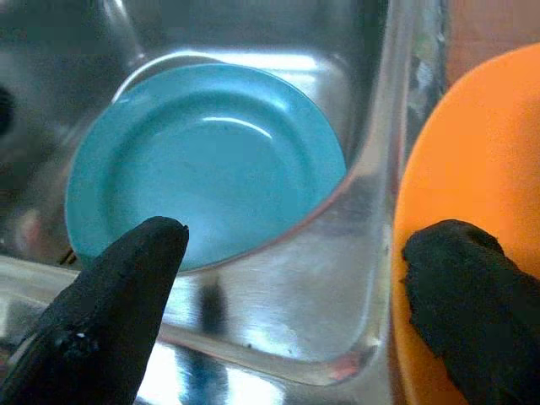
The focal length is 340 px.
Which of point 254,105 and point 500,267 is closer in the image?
point 500,267

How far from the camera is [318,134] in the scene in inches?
11.21

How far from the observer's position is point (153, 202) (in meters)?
0.281

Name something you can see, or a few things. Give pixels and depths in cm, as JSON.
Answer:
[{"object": "teal plate", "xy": [207, 159], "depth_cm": 30.1}]

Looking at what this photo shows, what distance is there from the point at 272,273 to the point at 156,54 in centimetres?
40.5

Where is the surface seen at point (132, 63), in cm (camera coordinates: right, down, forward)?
(-17.2, -17.1, 42.5)

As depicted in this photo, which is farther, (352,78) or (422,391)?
(352,78)

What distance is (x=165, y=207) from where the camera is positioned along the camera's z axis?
0.908 ft

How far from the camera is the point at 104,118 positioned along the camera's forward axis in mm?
299

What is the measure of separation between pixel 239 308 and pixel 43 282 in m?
0.078

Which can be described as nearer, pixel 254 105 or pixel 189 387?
pixel 189 387

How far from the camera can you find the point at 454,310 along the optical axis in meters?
0.077

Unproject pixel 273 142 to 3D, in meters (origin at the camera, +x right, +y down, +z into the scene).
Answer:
(0.003, -0.051, 0.302)

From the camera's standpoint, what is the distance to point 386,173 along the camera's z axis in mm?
129

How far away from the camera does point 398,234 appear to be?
0.337 ft

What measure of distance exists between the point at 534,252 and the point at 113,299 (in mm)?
129

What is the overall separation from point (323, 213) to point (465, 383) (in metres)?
0.067

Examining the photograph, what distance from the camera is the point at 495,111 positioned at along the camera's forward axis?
128mm
